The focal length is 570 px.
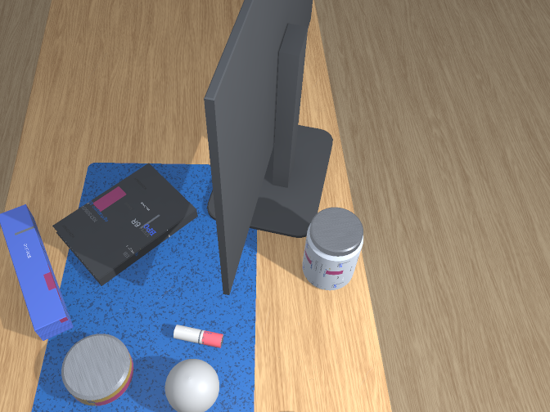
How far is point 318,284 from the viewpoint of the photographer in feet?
2.627

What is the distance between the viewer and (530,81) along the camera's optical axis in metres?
2.139

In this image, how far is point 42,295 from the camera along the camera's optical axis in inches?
29.62

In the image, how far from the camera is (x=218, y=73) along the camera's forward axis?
42.8 cm

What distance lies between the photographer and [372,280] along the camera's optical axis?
1650 mm

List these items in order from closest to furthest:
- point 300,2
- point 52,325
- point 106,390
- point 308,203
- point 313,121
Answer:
point 106,390
point 52,325
point 300,2
point 308,203
point 313,121

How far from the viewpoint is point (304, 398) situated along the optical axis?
0.727 m

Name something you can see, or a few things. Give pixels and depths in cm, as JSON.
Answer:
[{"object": "book", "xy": [124, 223], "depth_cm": 84.1}, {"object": "monitor", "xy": [258, 122], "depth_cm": 63.9}, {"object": "can", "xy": [97, 369], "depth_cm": 70.3}, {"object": "box", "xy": [34, 273], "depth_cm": 77.0}]

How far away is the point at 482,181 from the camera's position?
186.8 cm

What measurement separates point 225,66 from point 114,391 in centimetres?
45.3

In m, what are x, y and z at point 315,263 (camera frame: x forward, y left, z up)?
(0.761, -0.054, -0.077)

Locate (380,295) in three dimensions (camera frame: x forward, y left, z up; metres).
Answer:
(1.625, -0.301, -0.256)

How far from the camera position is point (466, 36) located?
2273mm

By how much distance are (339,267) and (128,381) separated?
1.010ft

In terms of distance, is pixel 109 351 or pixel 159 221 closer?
pixel 109 351

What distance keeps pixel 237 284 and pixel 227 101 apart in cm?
40.5

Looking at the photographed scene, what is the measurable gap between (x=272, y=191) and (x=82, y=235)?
29.6cm

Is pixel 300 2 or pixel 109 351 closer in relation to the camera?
pixel 109 351
